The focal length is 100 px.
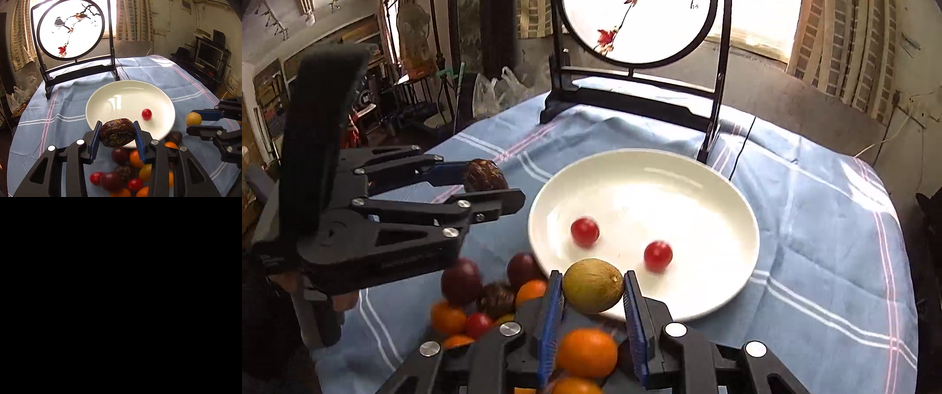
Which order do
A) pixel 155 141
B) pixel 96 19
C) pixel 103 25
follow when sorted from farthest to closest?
pixel 103 25 > pixel 96 19 > pixel 155 141

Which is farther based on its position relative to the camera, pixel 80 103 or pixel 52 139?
pixel 80 103

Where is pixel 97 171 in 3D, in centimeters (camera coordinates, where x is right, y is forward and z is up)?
(-4.6, 15.4, -14.9)

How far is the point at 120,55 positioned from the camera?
111.2 centimetres

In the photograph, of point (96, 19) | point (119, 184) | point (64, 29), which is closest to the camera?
point (119, 184)

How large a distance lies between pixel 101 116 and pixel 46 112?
0.225m

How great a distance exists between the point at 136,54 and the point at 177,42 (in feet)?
2.320

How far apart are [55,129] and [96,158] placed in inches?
5.70

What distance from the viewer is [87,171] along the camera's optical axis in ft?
0.518

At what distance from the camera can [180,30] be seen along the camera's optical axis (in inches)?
38.88

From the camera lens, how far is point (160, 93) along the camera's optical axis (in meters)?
0.318

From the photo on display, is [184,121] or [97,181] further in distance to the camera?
[184,121]

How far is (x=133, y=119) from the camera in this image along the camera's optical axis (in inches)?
10.57

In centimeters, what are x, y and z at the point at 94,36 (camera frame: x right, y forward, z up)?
(-11.4, 35.3, 26.7)

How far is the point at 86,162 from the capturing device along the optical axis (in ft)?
0.205

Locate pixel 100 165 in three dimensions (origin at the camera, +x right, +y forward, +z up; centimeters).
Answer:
(-4.3, 17.4, -14.4)

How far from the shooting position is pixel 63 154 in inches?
2.43

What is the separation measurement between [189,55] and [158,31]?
1.690 feet

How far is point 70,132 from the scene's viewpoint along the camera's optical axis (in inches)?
9.32

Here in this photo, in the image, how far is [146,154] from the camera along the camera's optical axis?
68mm

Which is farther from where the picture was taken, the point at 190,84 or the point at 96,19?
the point at 190,84

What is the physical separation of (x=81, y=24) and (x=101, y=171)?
19.52 inches

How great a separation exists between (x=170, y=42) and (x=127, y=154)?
1469mm
